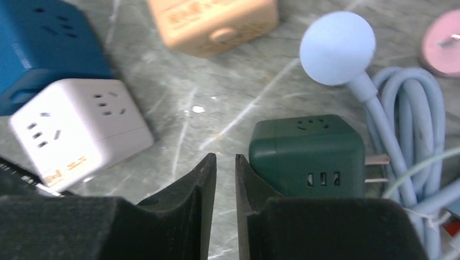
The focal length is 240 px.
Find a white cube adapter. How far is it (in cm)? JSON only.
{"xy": [78, 127], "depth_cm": 13.6}
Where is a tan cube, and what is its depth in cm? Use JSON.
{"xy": [205, 26], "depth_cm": 10.5}
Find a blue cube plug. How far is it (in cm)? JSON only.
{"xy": [51, 51], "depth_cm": 13.5}
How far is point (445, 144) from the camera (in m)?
0.154
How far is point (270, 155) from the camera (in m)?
0.120
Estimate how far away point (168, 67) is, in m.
0.176
